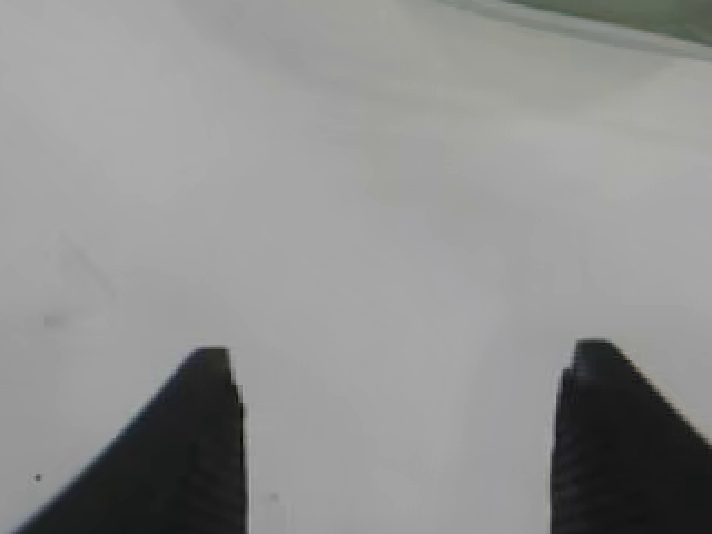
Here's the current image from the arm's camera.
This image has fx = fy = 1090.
Can you tell how far the surface at (370, 406) is from the camera? (Unit: cm) Just the number.
33.0
I need the actual distance from the surface at (370, 406) to the surface at (693, 254), not the on-screen one. (Unit: cm) Just the number.
10.8
Estimate the camera's range to the surface at (83, 450). (Unit: cm) Just the number.
32.4
Camera-to-surface at (686, 163) range? (Unit: cm) Just the number.
32.7
What's the depth of the surface at (693, 254) in this frame? (Unit: cm) Just the number.
33.1
Determine whether the surface at (277, 294) is positioned at a distance of less than 80 cm from the camera. Answer yes or no.
yes
